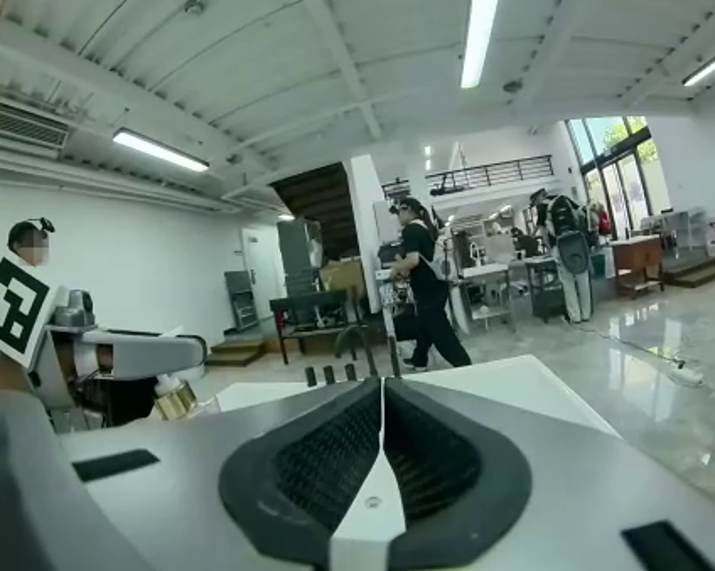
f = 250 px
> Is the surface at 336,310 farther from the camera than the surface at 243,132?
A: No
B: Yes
B
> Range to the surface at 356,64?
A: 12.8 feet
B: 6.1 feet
B
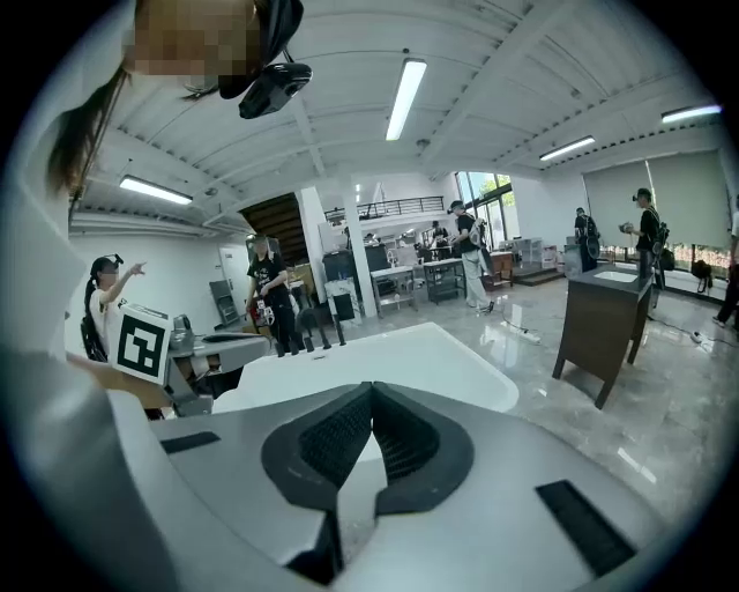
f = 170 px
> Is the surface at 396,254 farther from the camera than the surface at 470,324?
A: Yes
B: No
A
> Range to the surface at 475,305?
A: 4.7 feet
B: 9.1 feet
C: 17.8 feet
B
